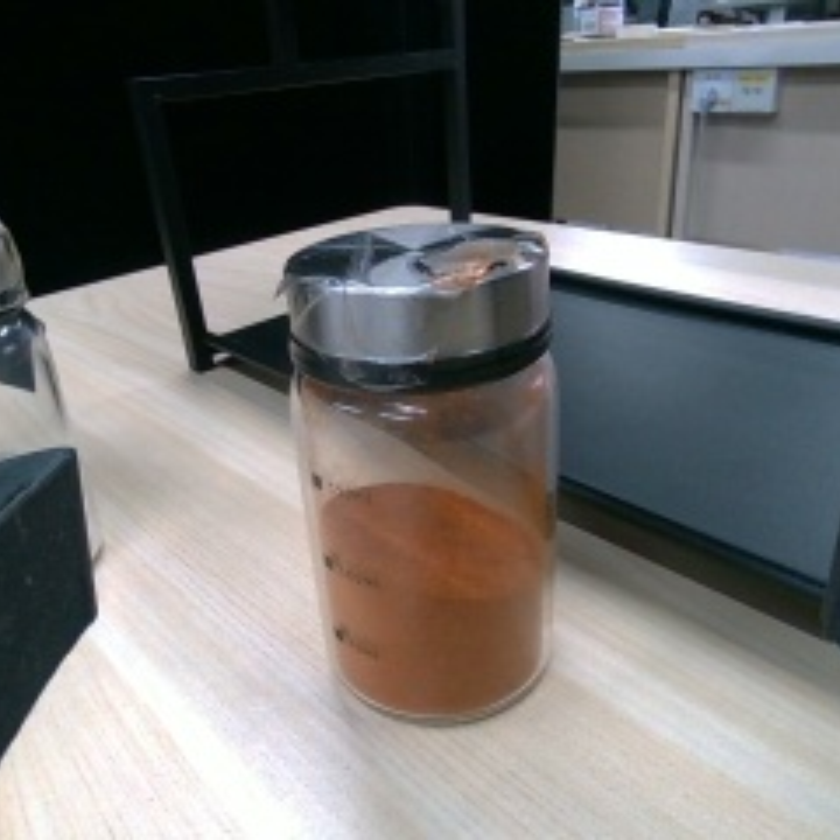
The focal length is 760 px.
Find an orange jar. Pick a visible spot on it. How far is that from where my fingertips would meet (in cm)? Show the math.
Where the fingertips would meet: pixel (443, 465), depth ~ 11.2 cm
Orange jar: pixel (425, 474), depth ~ 16.2 cm
Ahead = object depth - fingertip depth = 16.2 - 11.2 = 5.0 cm
Right of the fingertips ~ 0.0 cm
Down from the fingertips ~ 0.5 cm
Distance = sqrt(ahead**2 + right**2 + down**2) = sqrt(5.0**2 + 0.0**2 + 0.5**2) = 5.0 cm
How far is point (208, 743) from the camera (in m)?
0.192
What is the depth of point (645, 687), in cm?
19.5
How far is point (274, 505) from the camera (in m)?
0.290
